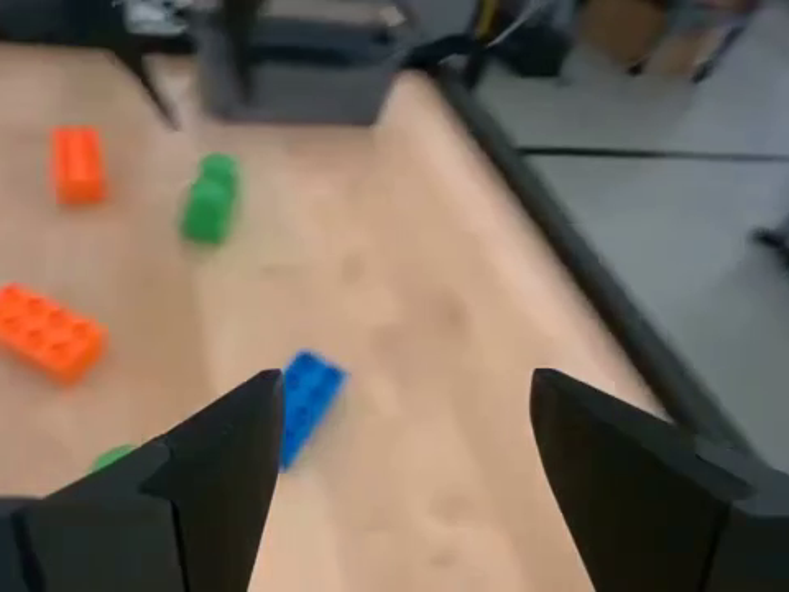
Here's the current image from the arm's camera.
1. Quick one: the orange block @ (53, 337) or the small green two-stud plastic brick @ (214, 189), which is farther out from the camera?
the small green two-stud plastic brick
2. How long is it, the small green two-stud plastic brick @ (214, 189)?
64 mm
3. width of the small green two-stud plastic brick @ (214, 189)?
31 mm
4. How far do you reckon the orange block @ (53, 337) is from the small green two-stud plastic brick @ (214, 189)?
137 mm
